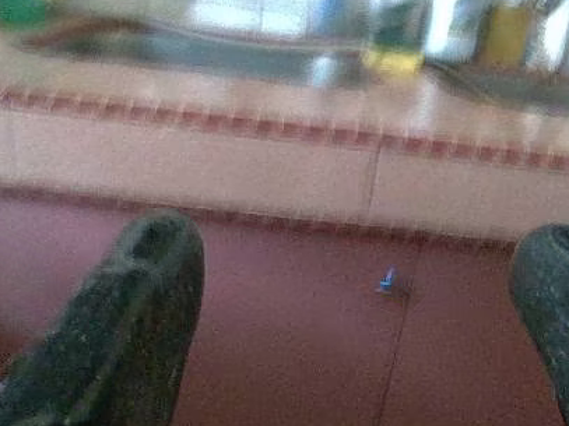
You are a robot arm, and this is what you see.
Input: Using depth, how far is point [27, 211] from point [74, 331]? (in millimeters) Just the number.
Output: 507
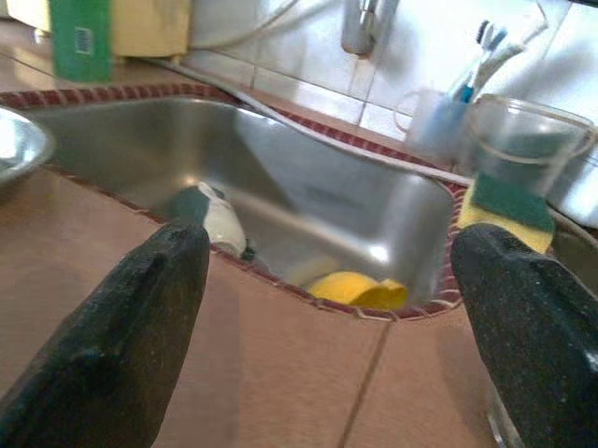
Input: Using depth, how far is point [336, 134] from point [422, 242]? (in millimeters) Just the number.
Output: 180
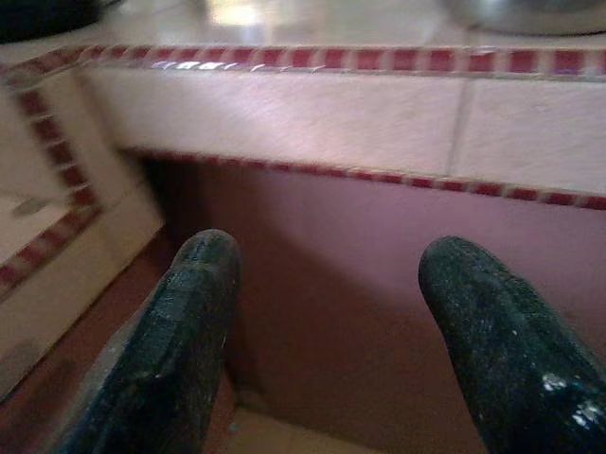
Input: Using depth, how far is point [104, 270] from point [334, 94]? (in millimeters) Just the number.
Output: 245
